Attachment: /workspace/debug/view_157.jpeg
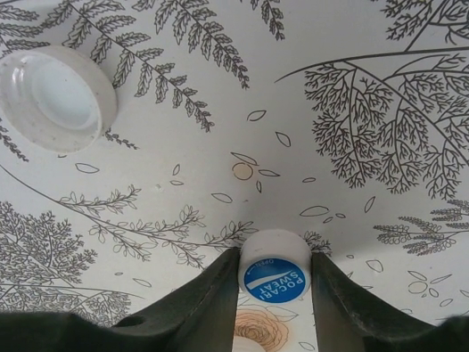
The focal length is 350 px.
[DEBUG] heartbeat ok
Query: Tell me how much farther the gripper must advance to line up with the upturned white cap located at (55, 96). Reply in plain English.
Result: About 0.7 in, forward only.
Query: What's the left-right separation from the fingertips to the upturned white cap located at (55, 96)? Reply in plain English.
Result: Approximately 2.7 in left.
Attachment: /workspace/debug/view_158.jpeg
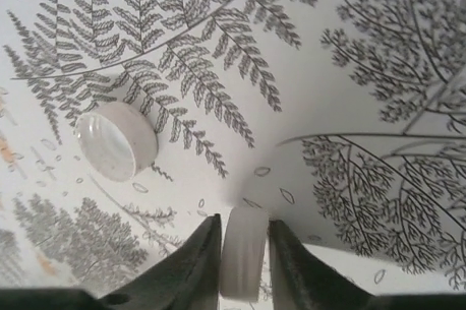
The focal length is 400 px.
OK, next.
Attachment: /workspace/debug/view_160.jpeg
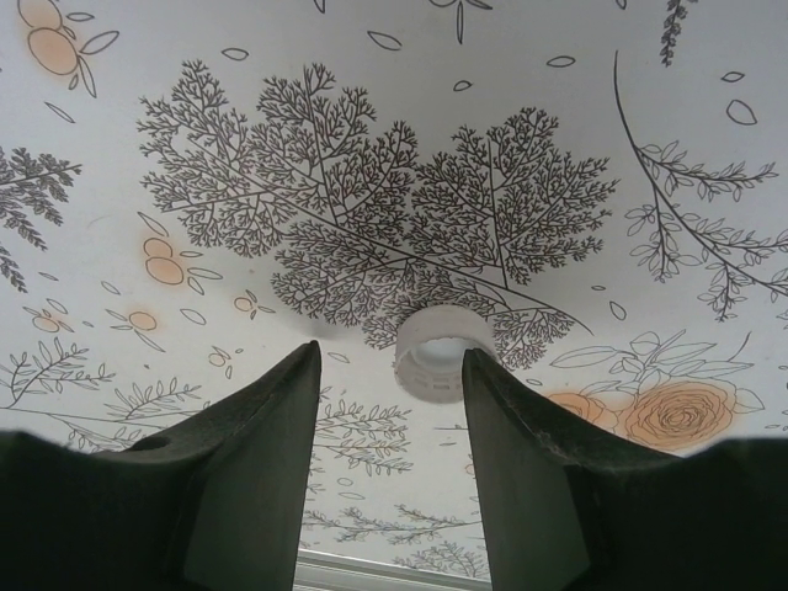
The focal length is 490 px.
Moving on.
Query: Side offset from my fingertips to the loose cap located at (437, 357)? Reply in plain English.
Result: That's 0.6 in right.
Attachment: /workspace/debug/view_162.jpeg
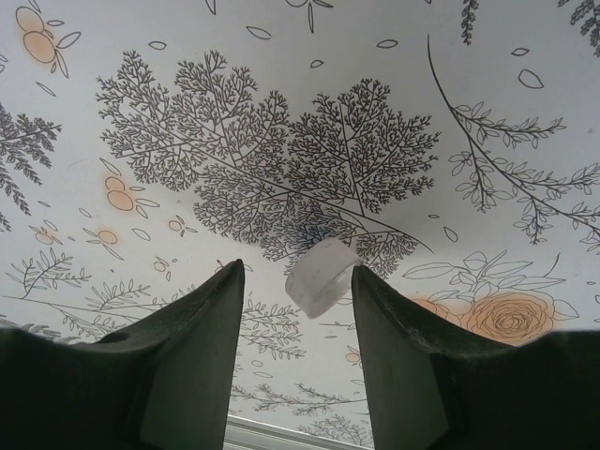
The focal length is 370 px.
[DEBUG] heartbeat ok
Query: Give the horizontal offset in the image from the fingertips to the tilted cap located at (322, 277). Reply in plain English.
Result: Estimate: 0.4 in right.
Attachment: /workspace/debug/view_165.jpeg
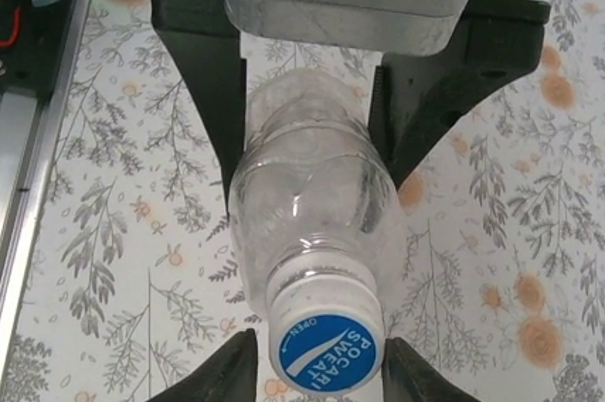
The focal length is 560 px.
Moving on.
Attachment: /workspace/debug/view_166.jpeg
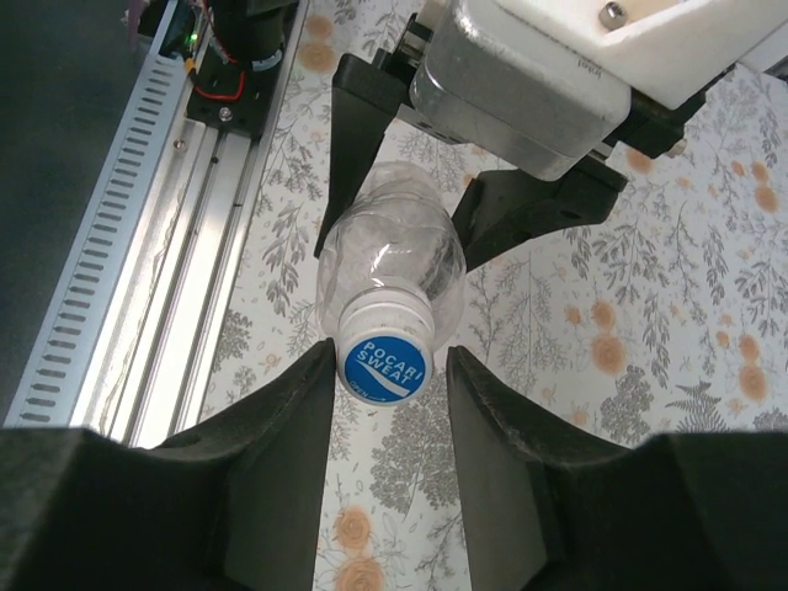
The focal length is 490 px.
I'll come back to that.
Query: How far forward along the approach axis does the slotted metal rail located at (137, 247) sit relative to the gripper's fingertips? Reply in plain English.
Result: Something like 8.2 in.
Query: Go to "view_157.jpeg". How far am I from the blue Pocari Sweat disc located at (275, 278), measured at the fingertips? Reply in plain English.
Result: Close to 0.6 in.
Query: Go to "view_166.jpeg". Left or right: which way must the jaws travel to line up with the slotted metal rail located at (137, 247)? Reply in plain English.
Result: That's left.
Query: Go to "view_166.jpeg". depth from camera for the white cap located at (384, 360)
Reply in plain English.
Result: Depth: 5.5 in.
